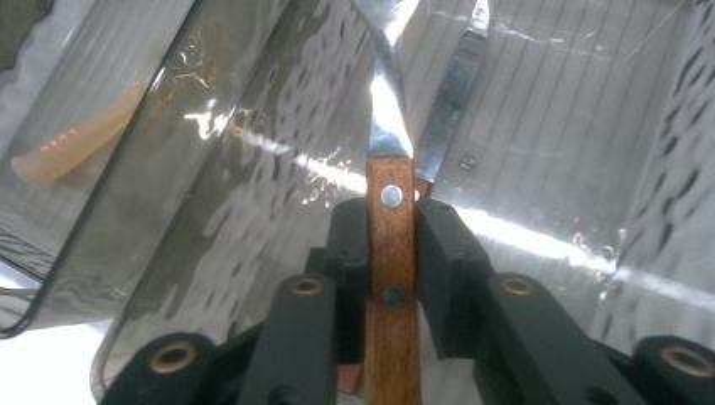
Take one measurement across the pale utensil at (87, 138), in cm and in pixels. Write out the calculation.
True size ~ 1.7 cm
Endpoints: (77, 122), (95, 150)
Size in pixels = sqrt((95 - 77)**2 + (150 - 122)**2) = 33 px
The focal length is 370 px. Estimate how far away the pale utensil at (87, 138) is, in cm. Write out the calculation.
Distance from the camera = focal length * true size / size in pixels = 370 * 1.7 / 33 = 19.1 cm
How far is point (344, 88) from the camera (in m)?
0.193
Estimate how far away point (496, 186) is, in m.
0.174
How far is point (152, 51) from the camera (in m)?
0.222
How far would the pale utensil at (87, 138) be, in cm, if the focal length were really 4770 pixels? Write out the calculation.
Distance from the camera = focal length * true size / size in pixels = 4770 * 1.7 / 33 = 245.7 cm
